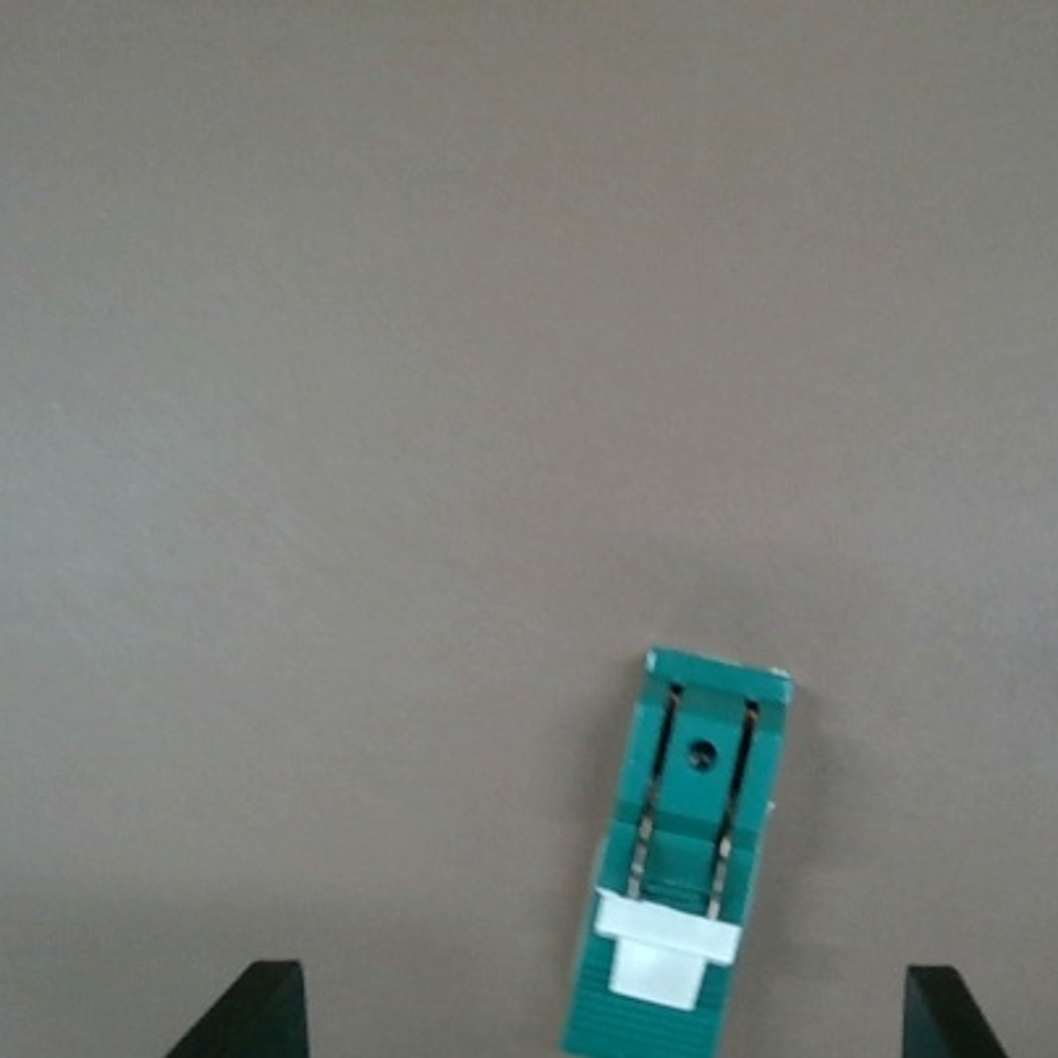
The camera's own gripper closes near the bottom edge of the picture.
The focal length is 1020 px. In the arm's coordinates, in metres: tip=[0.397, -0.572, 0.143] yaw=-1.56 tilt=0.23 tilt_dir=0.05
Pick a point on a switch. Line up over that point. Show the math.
Switch: at (687, 878)
Spot straight below the gripper: (635, 929)
Offset right in the picture ≈ 0.014 m
Offset up in the picture ≈ 0.013 m
Picture right, in the arm's axes = (cos(yaw), sin(yaw)) = (cos(-1.56), sin(-1.56)) = (0.011, -1.000)
Picture up, in the arm's axes = (-sin(yaw), cos(yaw)) = (1.000, 0.011)
Move = offset right * picture right + offset up * picture up = 0.014 * (0.011, -1.000) + 0.013 * (1.000, 0.011) = (0.013, -0.014) m
New position = tip + move = (0.397, -0.572) + (0.013, -0.014) = (0.410, -0.586) m
Length of the move = sqrt(0.013^2 + (-0.014)^2) = 0.019 m
Lined up already (within 0.02 m)? 0.019 < 0.02, so yes
